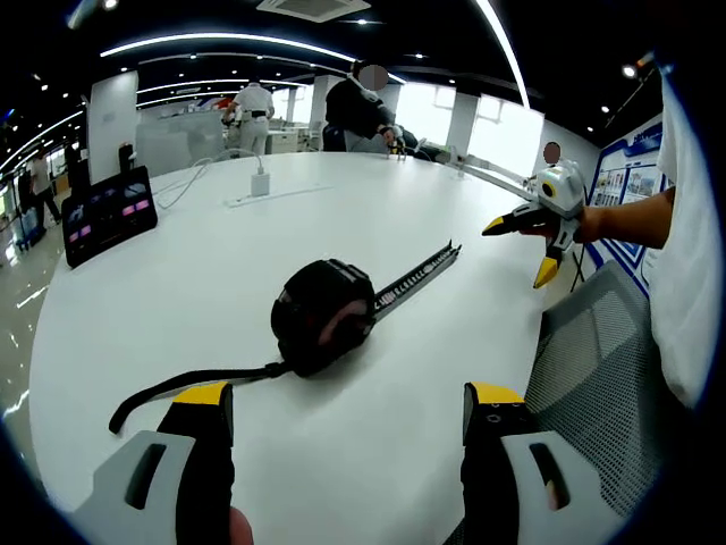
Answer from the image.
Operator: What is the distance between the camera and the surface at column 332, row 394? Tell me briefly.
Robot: 18 cm, roughly.
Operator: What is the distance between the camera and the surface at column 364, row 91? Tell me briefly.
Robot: 125 cm, roughly.
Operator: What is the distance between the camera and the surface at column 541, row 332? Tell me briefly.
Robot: 29 cm, roughly.
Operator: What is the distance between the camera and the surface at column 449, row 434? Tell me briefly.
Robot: 16 cm, roughly.
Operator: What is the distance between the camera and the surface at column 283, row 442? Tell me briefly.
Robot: 14 cm, roughly.
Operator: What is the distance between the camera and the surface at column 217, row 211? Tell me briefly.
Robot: 43 cm, roughly.
